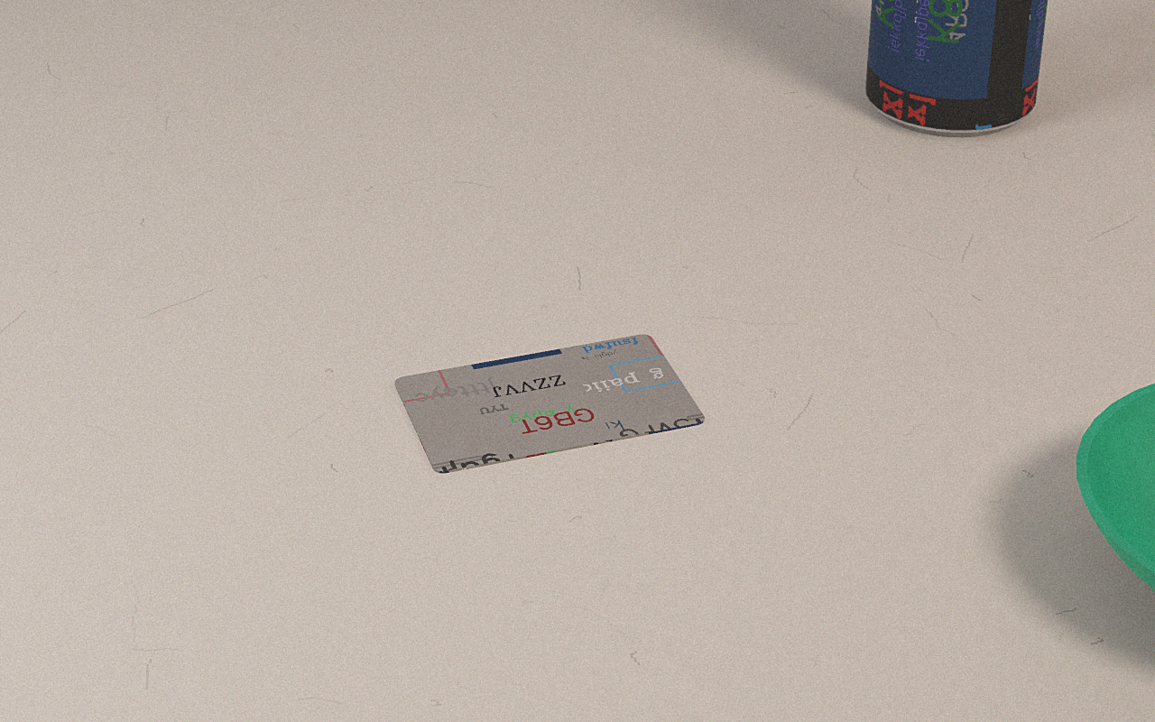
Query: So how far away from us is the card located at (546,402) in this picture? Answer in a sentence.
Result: The depth is 67 cm.
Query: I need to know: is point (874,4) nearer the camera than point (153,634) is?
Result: no
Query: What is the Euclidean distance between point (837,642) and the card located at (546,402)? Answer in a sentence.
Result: That's roughly 14 cm.
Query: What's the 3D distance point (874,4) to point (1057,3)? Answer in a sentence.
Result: They're about 15 cm apart.
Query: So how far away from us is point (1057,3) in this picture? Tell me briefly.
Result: Somewhere near 93 cm.
